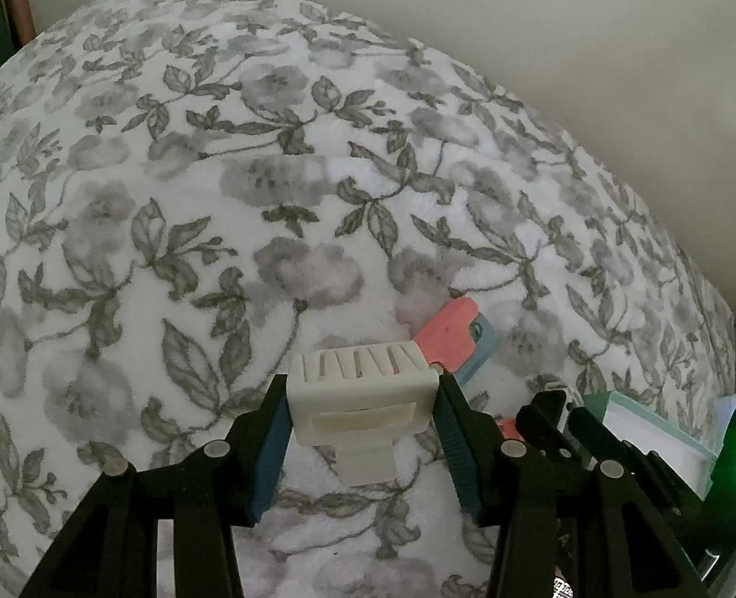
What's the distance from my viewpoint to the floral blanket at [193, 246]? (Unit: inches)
7.8 in.
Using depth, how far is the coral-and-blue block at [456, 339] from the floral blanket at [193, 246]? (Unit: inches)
6.7 in.
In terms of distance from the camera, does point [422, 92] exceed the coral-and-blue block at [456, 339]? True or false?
True.
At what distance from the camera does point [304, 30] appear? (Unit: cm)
30.2 cm.
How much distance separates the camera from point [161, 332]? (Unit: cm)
17.7 cm.
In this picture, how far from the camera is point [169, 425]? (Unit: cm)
16.2 cm.
